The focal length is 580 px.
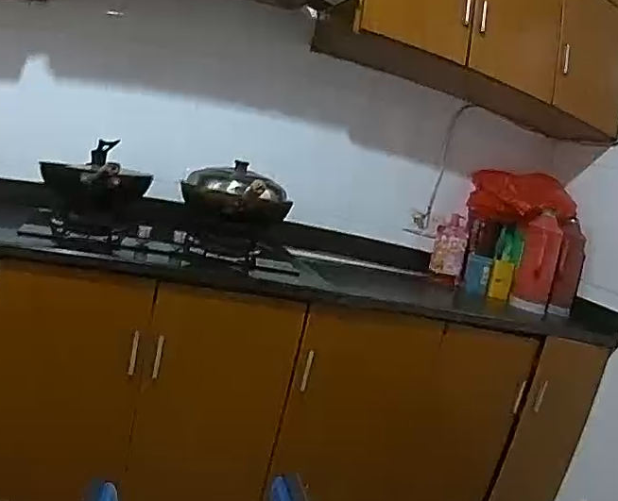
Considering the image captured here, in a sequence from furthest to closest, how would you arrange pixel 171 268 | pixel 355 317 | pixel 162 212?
1. pixel 162 212
2. pixel 355 317
3. pixel 171 268

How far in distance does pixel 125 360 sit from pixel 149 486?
0.364 m

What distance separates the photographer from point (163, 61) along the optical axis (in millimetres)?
1768

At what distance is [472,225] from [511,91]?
536 millimetres

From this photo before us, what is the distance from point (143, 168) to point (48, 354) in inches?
29.53

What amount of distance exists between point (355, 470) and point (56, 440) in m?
0.834

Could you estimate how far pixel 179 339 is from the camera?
134.4cm

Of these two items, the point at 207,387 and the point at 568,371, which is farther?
the point at 568,371

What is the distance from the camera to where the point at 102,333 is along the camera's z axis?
1.279m

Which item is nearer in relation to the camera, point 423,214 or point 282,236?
point 282,236

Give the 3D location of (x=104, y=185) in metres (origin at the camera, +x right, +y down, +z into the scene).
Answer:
(-0.495, -0.171, 1.372)

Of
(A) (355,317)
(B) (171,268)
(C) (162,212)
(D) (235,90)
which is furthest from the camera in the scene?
(D) (235,90)

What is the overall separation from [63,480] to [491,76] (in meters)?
1.727

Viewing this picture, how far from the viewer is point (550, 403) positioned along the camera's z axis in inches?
69.84

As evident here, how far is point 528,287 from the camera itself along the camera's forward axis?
1923 mm

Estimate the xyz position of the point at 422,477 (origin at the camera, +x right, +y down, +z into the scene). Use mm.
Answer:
(368, 674, 1664)

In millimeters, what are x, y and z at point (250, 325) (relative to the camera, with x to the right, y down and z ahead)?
(-140, 180, 1398)

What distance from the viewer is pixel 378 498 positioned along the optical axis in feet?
5.336

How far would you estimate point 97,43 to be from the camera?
1691 mm

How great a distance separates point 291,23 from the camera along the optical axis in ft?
6.203

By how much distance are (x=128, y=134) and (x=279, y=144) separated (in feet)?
1.613

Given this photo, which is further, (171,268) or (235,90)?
(235,90)

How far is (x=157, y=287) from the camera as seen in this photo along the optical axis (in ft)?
4.293
